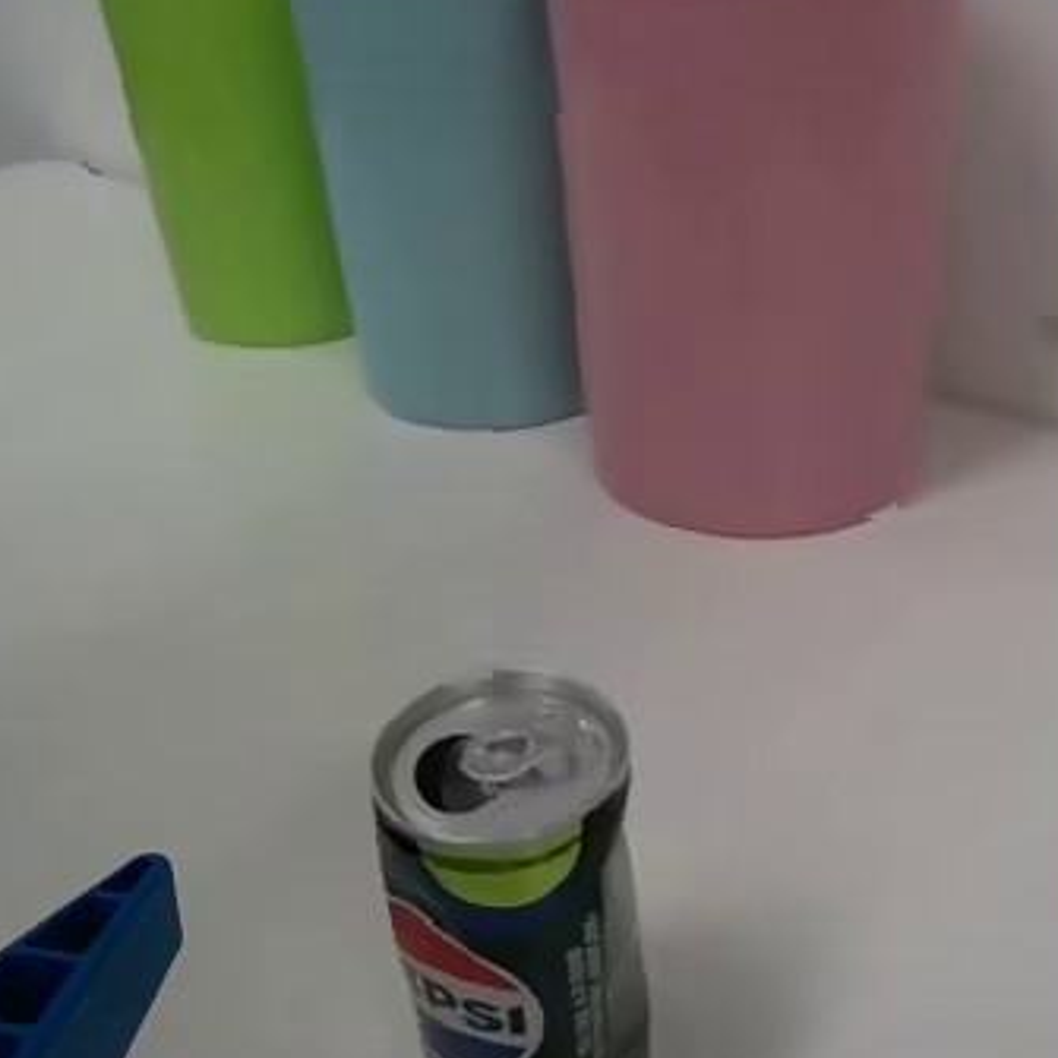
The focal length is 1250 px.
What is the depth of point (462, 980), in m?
0.248
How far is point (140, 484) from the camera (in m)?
0.575
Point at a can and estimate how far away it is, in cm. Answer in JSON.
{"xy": [510, 911], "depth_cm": 23.5}
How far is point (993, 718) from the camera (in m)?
0.409
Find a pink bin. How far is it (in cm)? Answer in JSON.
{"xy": [753, 206], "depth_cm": 44.1}
